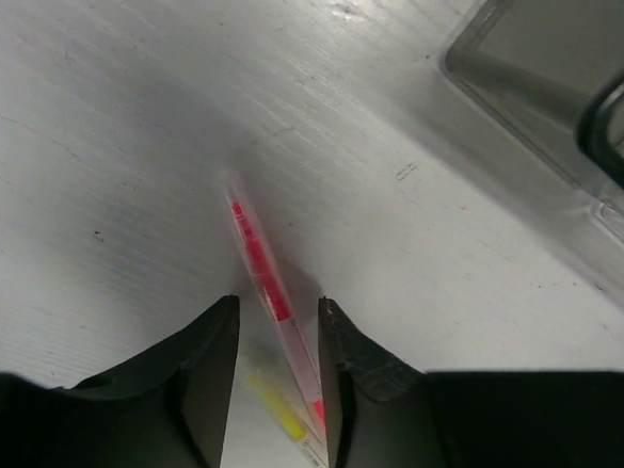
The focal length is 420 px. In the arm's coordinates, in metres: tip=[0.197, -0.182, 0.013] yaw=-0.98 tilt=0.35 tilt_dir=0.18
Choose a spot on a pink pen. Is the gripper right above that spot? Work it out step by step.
Pink pen: pixel (258, 258)
Where the gripper would land: (276, 306)
Error right in the image ≈ -0.005 m
Error up in the image ≈ 0.021 m
Image right, in the arm's axes = (cos(yaw), sin(yaw)) = (cos(-0.98), sin(-0.98)) = (0.557, -0.830)
Image up, in the arm's axes = (-sin(yaw), cos(yaw)) = (0.830, 0.557)
Move = error right × image right + error up × image up = -0.005 × (0.557, -0.830) + 0.021 × (0.830, 0.557) = (0.015, 0.016) m
Goal = tip + move = (0.197, -0.182) + (0.015, 0.016) = (0.212, -0.166) m
Distance to move = √(0.015² + 0.016²) = 0.022 m
Lined up (within 0.02 m)? 0.022 ≥ 0.02, so no
